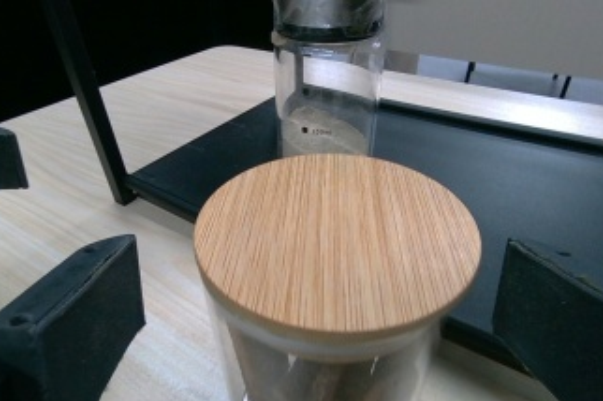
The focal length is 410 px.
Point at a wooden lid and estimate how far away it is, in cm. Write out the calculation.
Position in the image: (338, 238)
Edges: (195, 247), (480, 247)
Span in pixels = 480 - 195 = 285 px
Real span ≈ 6.4 cm
Depth = focal length * real span / span in pixels = 410 * 6.4 / 285 = 9.2 cm
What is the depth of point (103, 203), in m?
0.266
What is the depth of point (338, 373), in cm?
8.7
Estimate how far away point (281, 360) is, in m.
0.086
